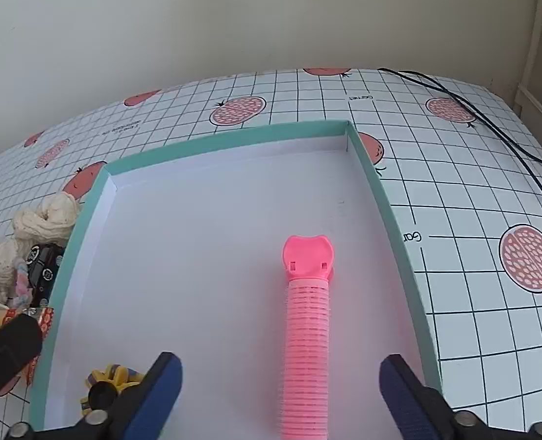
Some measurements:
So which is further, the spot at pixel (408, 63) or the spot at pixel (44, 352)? Looking at the spot at pixel (408, 63) and the spot at pixel (44, 352), the one further back is the spot at pixel (408, 63).
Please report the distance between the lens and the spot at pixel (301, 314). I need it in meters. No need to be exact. From where the picture was taken, the spot at pixel (301, 314) is about 0.14 m away.
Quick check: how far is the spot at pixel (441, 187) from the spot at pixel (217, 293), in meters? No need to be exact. The straight-line distance between the spot at pixel (441, 187) and the spot at pixel (217, 293) is 0.19 m.
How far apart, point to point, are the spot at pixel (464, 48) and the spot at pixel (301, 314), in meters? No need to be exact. A string stretched from the spot at pixel (464, 48) to the spot at pixel (301, 314) would measure 0.51 m.
